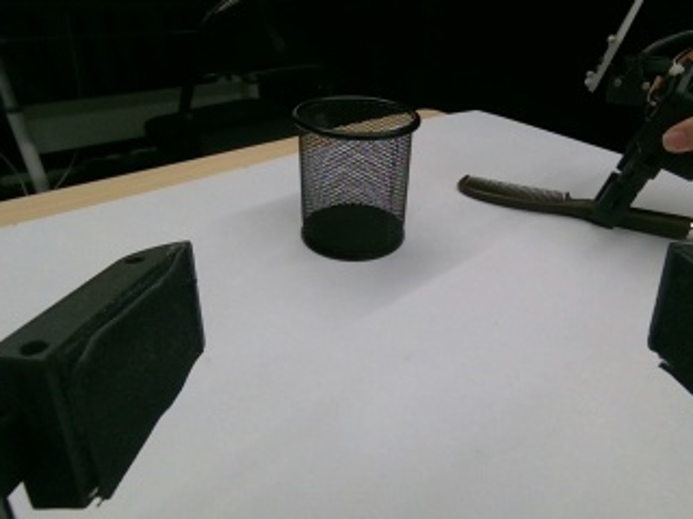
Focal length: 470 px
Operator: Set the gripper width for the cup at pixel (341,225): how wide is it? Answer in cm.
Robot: 7.5 cm
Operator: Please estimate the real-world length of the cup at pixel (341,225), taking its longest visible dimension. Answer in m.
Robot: 0.129 m
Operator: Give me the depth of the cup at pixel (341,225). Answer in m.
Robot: 0.339 m
